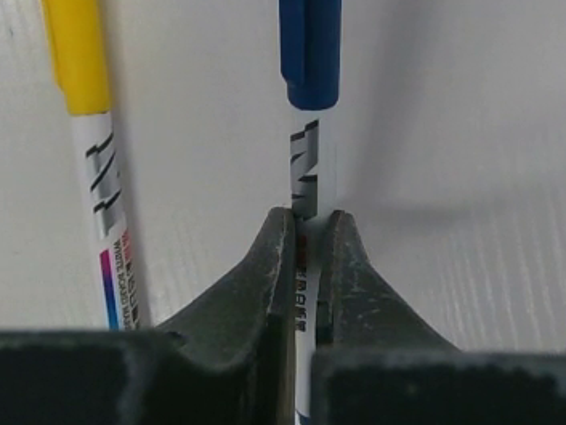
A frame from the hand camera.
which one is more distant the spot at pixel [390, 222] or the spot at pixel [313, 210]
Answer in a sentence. The farther one is the spot at pixel [390, 222].
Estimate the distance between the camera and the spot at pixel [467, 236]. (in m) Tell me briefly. Close to 0.175 m.
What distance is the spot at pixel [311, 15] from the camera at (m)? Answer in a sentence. It's roughly 0.116 m from the lens.
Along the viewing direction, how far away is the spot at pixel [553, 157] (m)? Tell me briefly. Around 0.168 m.
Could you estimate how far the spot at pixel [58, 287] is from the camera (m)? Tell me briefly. Roughly 0.184 m.
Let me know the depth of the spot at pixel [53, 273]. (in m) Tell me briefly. Looks like 0.183 m.
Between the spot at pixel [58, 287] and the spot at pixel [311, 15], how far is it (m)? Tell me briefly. Estimated: 0.112 m.
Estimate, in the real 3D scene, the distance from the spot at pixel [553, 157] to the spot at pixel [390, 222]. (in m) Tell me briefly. 0.049 m or so.
